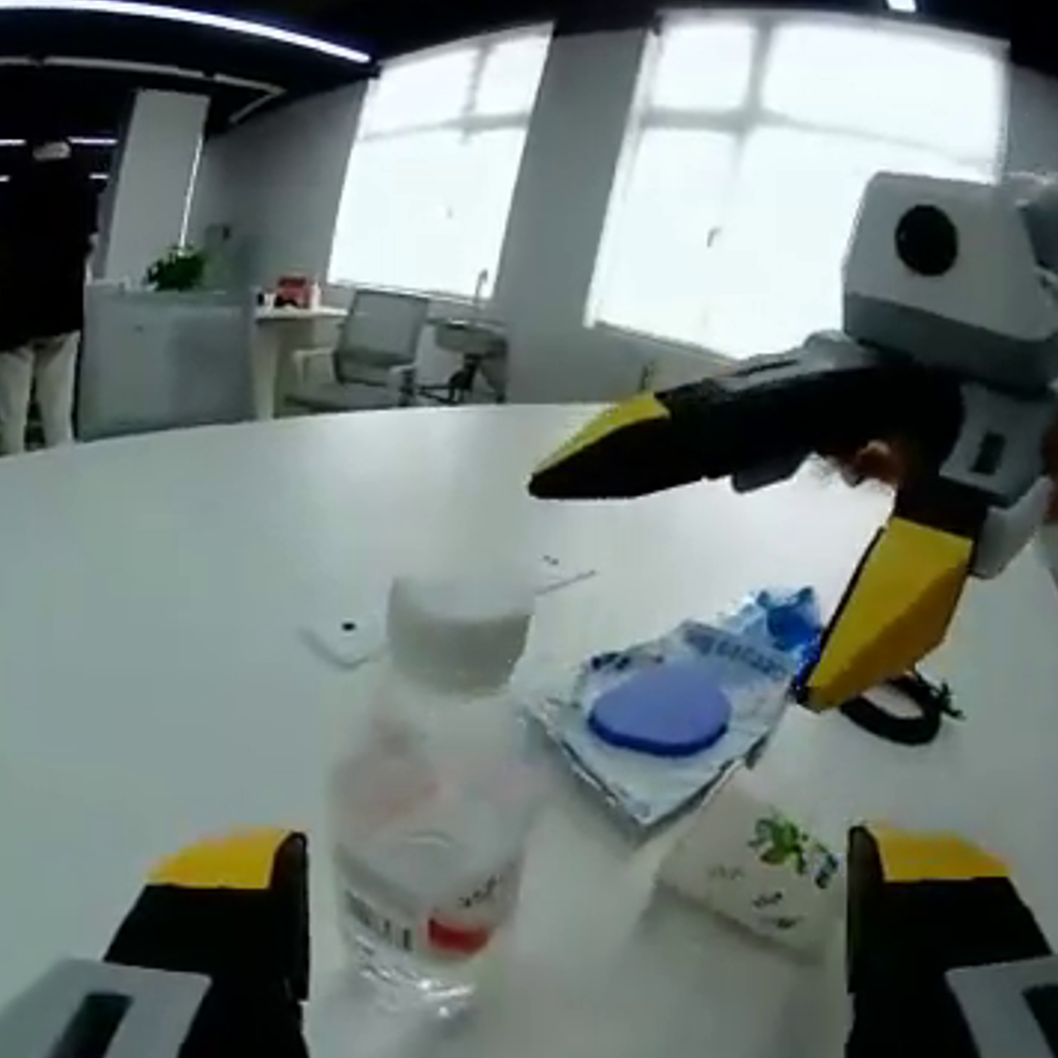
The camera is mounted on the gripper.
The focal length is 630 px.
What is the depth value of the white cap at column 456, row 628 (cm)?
about 12.9cm
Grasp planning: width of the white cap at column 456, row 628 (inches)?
about 1.2in
